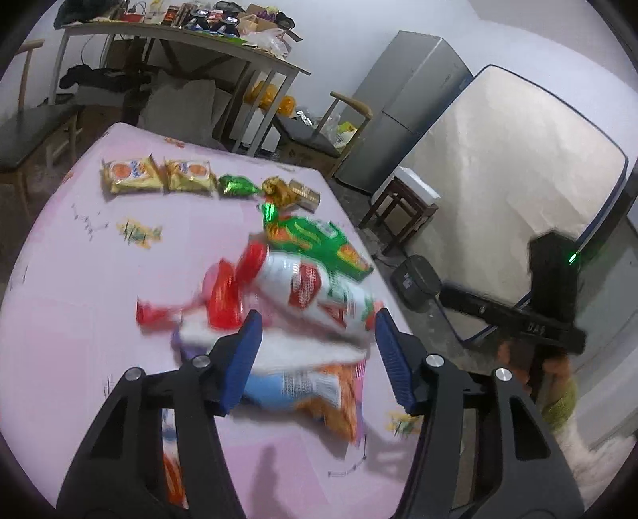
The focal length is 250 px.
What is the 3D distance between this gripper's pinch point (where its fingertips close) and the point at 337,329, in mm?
146

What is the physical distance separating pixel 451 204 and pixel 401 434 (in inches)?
66.28

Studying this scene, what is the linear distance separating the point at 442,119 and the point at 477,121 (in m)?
0.327

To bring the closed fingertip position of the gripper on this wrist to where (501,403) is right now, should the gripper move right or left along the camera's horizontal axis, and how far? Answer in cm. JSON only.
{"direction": "right", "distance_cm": 5.9}

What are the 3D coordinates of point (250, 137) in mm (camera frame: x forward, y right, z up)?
(1636, -530, 888)

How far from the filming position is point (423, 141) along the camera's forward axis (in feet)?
5.892

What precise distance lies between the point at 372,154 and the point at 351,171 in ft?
0.782

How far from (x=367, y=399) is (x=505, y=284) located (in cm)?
146.9

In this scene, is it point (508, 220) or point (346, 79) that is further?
point (346, 79)

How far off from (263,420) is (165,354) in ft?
0.366

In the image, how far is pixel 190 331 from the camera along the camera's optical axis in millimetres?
182

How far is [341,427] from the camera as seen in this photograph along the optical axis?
18.6cm

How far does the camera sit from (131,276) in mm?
211

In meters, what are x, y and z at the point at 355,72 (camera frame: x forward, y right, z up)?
(1.887, 0.341, 1.792)

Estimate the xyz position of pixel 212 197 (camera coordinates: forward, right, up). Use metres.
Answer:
(0.381, -0.184, 0.099)

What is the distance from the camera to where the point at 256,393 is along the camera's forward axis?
0.568ft

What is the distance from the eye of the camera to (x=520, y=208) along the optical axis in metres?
1.181

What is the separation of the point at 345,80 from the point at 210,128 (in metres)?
1.472

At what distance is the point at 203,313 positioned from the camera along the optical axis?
0.690ft

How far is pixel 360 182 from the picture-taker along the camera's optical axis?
7.172ft

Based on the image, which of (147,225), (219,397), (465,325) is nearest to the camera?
(219,397)

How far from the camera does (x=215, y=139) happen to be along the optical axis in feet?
4.578

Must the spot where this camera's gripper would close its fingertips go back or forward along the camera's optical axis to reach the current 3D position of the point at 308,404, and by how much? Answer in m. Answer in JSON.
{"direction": "forward", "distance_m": 0.064}

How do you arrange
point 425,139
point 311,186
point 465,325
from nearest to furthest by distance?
point 311,186 → point 465,325 → point 425,139

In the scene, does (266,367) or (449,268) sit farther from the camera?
(449,268)

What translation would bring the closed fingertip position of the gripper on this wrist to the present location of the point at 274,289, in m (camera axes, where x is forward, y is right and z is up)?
(0.103, -0.044, 0.003)

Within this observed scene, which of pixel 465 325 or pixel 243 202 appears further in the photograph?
pixel 465 325
